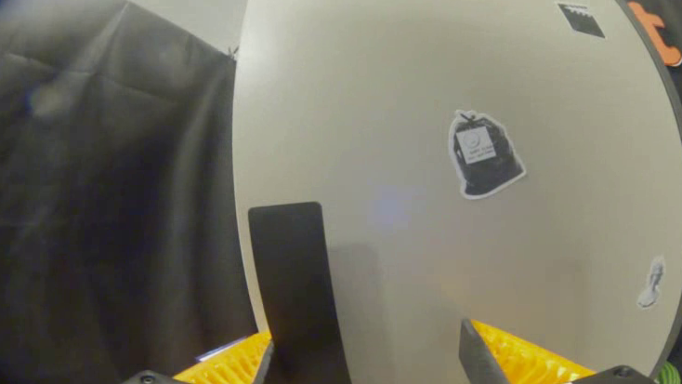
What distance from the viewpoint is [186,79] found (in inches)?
30.93

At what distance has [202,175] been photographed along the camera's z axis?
32.66 inches

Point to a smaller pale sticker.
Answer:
[652,283]

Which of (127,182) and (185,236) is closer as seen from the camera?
(127,182)

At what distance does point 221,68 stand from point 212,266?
2.453 ft

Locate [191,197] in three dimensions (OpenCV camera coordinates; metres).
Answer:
(-0.425, 0.013, 0.792)

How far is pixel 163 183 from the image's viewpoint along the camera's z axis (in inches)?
28.04

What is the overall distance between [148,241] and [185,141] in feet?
1.08

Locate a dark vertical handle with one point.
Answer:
(303, 318)

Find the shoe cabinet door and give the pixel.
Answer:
(456, 211)

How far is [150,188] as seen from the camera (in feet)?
2.21

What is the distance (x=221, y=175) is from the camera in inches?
35.02

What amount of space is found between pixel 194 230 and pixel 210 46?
27.80 inches

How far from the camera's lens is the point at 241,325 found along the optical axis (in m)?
0.82

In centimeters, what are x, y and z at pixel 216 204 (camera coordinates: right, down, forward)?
(-37.4, 3.7, 86.3)

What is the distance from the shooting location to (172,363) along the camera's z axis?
1.945 ft

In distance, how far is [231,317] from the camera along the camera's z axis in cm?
80.6

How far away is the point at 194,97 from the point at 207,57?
0.647 feet
